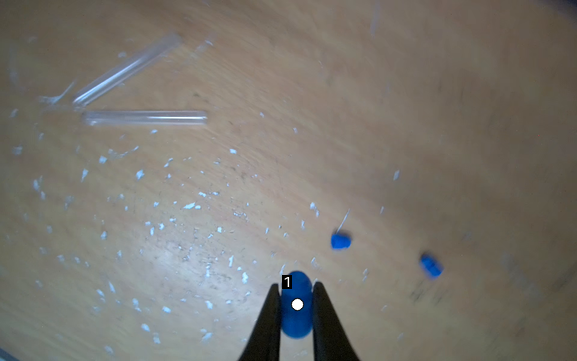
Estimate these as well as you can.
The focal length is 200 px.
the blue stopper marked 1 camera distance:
8 centimeters
